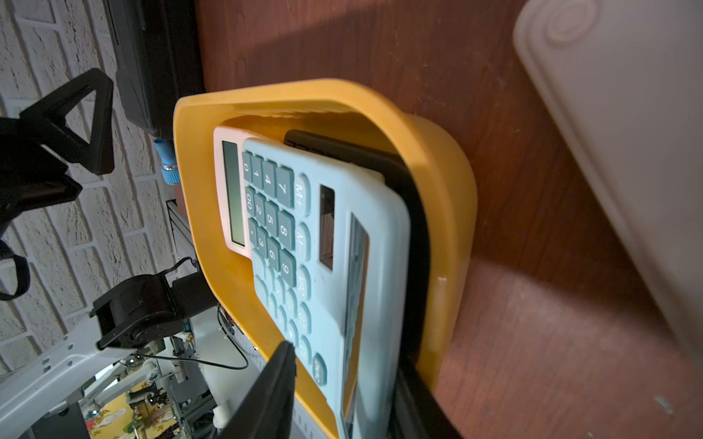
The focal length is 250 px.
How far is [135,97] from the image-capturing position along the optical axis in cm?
29.2

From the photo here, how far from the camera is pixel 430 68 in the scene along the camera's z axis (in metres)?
0.116

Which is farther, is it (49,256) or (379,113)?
(49,256)

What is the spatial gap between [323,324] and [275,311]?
5.8 cm

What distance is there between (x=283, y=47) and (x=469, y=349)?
22.1 cm

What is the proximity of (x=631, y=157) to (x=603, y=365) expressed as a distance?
80 mm

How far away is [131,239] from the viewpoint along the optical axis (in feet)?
1.906

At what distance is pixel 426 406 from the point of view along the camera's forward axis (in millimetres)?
66

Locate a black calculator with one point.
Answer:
(342, 148)

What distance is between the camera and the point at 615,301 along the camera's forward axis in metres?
0.090

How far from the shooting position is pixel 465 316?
0.430ft

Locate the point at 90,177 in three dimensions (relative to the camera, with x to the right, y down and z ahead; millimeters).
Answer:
(-506, -71, 500)

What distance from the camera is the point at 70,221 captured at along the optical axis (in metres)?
0.499

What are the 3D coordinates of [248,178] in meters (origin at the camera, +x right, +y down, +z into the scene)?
(-0.056, -0.021, 0.152)

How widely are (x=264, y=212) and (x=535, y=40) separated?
0.434ft

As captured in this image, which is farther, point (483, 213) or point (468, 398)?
point (468, 398)

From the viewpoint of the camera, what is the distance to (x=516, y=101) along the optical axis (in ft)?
0.317

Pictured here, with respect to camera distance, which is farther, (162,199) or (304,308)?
(162,199)
